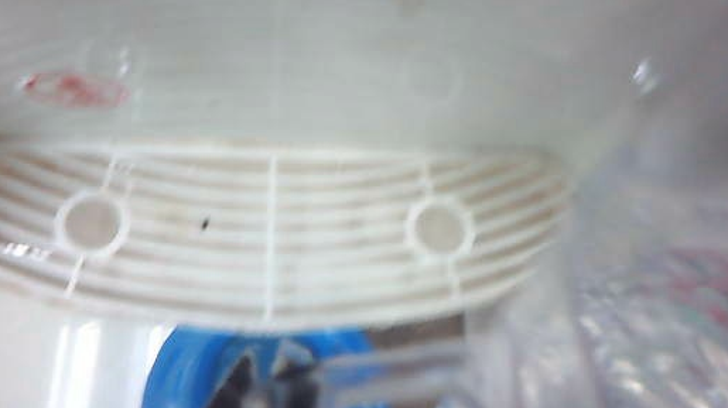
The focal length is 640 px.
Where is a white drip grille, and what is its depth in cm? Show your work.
Pixel: (219, 237)
Edge pixels: (240, 328), (244, 148)
Apparent size = sqrt((244 - 240)^2 + (328 - 148)^2) = 180 px
Real size ≈ 6.1 cm
Depth = focal length * real size / apparent size = 640 * 6.1 / 180 = 21.7 cm
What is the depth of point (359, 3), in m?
0.128
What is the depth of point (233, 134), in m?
0.218
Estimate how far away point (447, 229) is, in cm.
22.7
